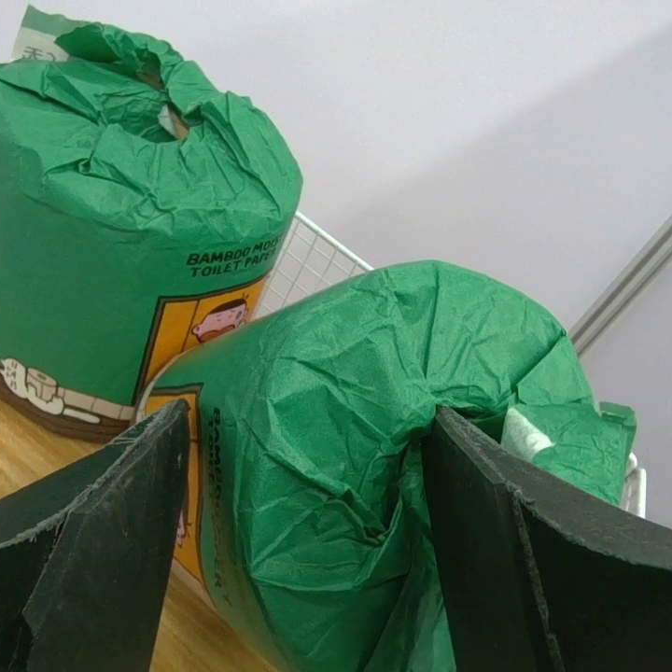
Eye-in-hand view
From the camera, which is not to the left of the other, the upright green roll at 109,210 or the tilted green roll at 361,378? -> The tilted green roll.
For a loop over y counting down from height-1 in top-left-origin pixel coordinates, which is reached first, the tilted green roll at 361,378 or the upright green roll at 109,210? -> The tilted green roll.
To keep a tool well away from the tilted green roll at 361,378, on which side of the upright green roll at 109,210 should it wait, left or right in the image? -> Left.
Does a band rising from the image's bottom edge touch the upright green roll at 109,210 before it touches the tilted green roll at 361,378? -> No.
